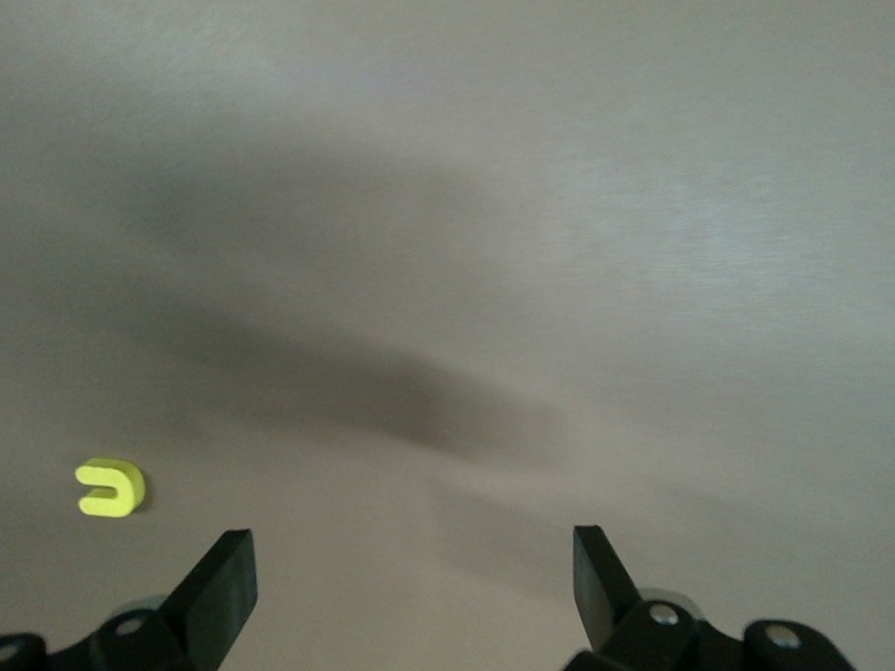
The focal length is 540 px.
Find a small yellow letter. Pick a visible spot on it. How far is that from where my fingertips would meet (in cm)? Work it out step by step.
Where the fingertips would meet: pixel (414, 534), depth: about 16.4 cm
Small yellow letter: pixel (119, 478), depth: about 22.1 cm
Forward = object depth - fingertip depth = 22.1 - 16.4 = 5.7 cm
Right of the fingertips: about -12.6 cm
Down from the fingertips: about -0.1 cm
Distance = sqrt(forward^2 + right^2 + down^2) = sqrt(5.7^2 + (-12.6)^2 + (-0.1)^2) = 13.8 cm
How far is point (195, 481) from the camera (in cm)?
22.9
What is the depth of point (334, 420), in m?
0.220
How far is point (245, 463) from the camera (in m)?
0.226
